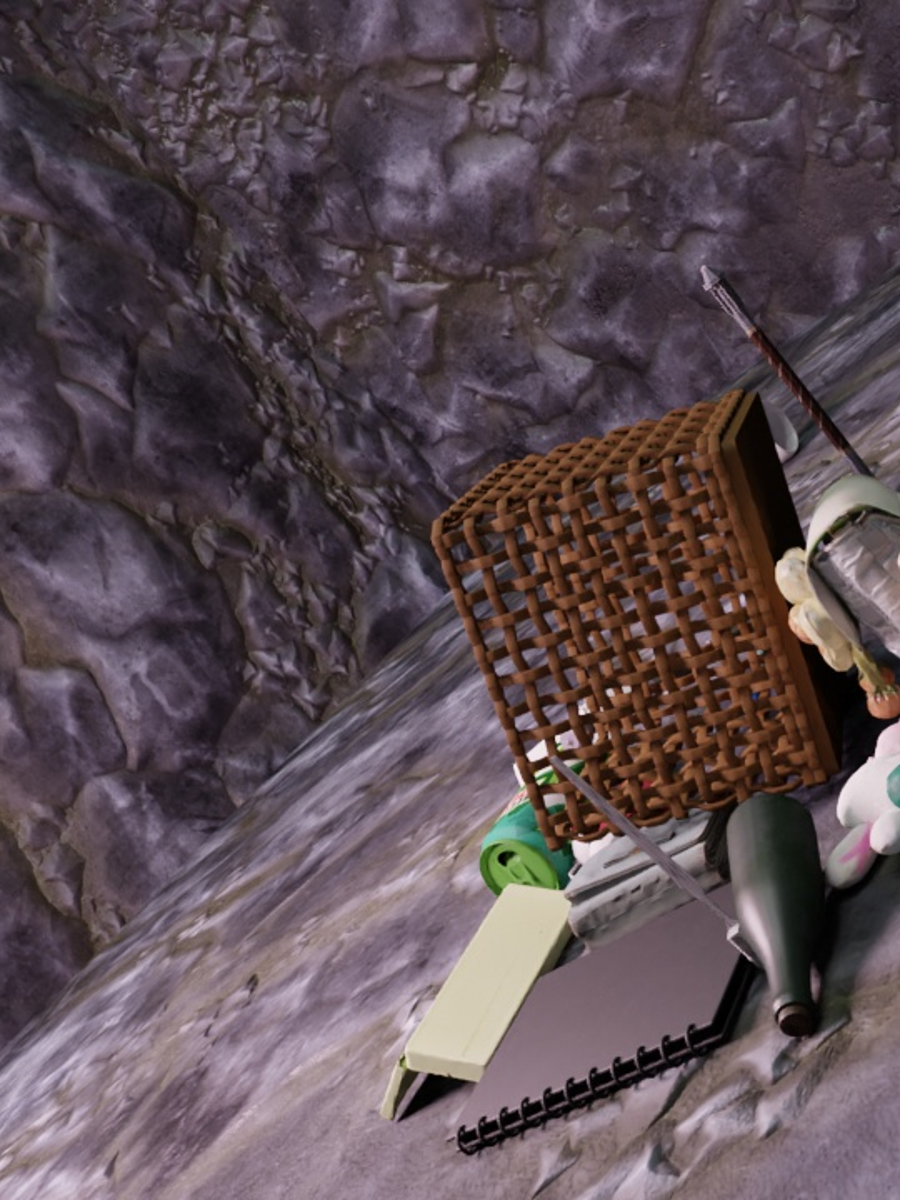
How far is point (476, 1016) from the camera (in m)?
1.111
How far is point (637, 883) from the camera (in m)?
1.073
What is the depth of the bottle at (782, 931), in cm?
88.0
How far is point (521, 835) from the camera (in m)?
1.255
